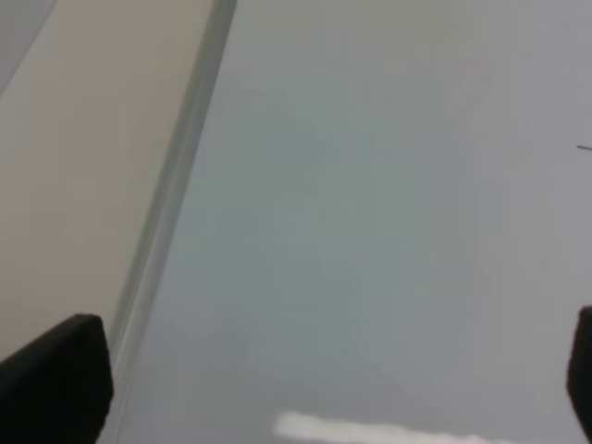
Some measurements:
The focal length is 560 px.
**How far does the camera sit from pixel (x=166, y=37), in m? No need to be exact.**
roughly 0.50 m

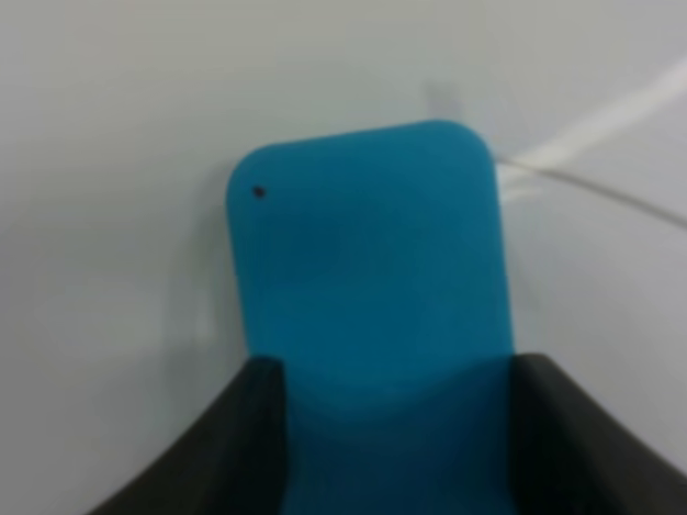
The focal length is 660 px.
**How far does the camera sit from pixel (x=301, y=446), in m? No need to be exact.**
roughly 0.12 m

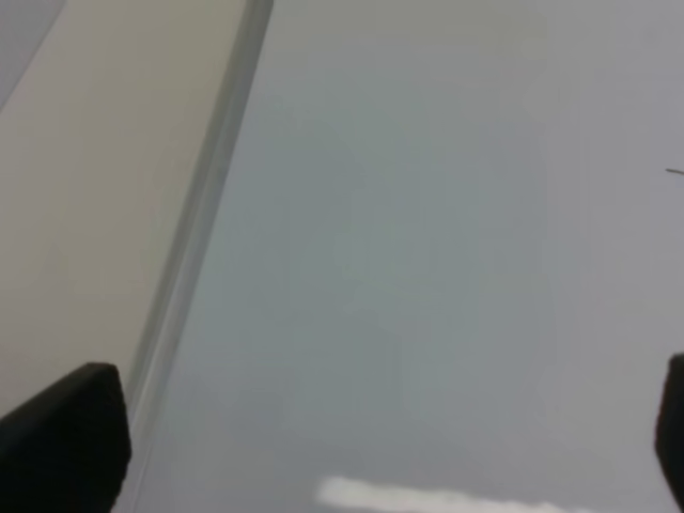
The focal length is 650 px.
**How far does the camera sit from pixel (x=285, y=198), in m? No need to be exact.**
roughly 0.41 m

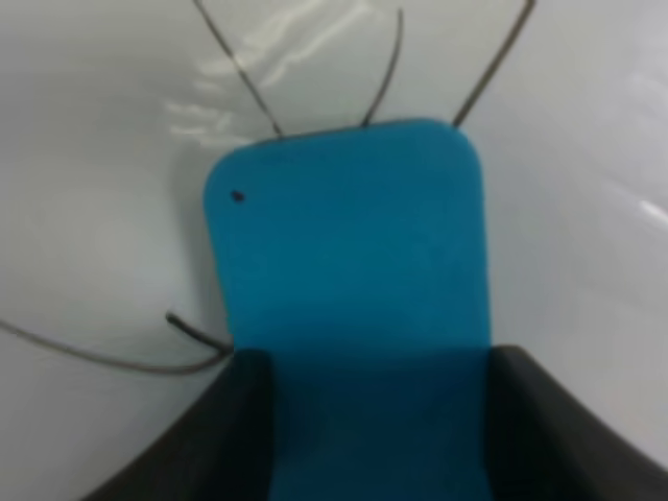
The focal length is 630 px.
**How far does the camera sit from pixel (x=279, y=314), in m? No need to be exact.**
roughly 0.12 m

